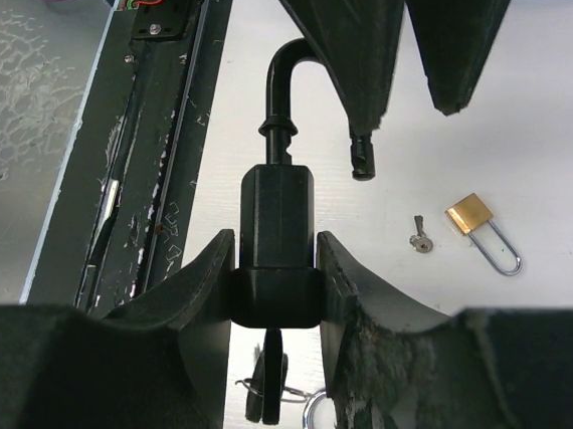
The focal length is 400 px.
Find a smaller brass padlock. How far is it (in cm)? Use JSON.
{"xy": [470, 213], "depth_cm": 33.5}
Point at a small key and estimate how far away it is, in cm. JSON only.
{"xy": [419, 240], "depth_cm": 34.4}
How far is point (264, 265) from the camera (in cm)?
11.1
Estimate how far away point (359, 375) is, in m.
0.073
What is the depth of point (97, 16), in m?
0.523
